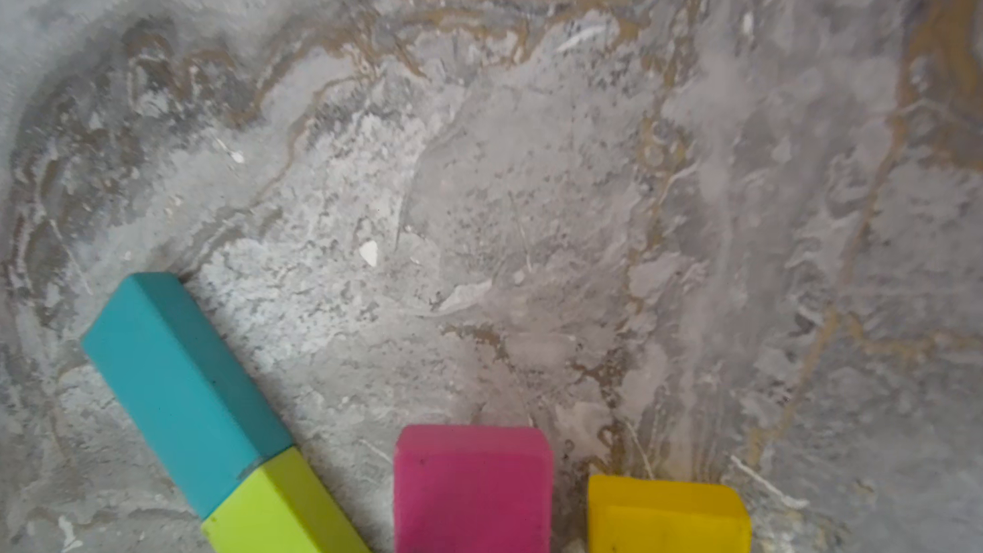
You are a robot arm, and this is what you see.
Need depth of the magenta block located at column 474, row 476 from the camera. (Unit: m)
0.079m
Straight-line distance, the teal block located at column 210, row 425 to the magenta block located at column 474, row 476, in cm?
8.0cm
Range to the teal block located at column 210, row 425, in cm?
11.9cm
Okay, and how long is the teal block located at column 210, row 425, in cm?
5.9cm
